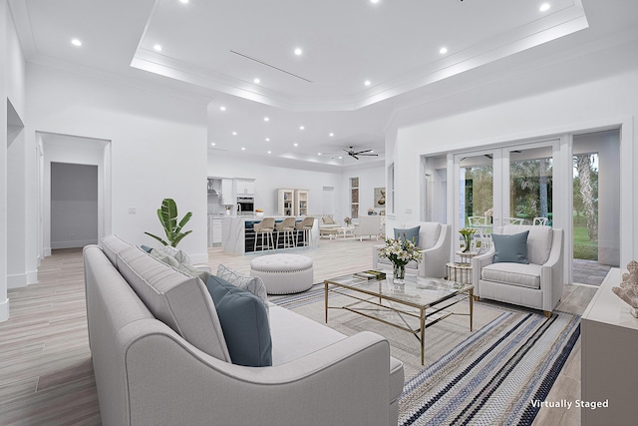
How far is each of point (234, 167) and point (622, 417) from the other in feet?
35.5

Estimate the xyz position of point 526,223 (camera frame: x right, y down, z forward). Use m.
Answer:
(3.19, 0.17, 4.87)

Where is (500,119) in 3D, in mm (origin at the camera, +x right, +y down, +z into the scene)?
(2842, -1464, 4953)

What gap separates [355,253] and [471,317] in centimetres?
471

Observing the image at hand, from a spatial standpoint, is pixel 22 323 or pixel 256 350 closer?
pixel 256 350

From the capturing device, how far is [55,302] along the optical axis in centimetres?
355

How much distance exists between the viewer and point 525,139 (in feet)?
15.4

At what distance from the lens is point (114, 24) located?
12.2 feet

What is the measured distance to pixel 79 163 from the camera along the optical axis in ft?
24.8

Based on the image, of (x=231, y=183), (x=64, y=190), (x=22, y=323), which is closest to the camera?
(x=22, y=323)

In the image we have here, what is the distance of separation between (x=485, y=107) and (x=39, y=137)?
291 inches

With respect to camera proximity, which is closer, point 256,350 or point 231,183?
point 256,350

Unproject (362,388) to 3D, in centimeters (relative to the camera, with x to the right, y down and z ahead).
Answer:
(16, 64, 116)

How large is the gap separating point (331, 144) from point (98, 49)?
6895 mm

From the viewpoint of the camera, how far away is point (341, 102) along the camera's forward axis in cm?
657

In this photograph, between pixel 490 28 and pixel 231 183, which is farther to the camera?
pixel 231 183

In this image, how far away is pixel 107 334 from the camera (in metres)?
1.04

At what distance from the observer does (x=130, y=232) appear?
520 cm

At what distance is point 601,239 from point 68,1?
704cm

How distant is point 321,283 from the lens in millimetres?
4410

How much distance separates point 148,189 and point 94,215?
16.0ft

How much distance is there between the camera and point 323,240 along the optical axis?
34.3 ft

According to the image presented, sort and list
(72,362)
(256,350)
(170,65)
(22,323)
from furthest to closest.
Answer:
(170,65)
(22,323)
(72,362)
(256,350)
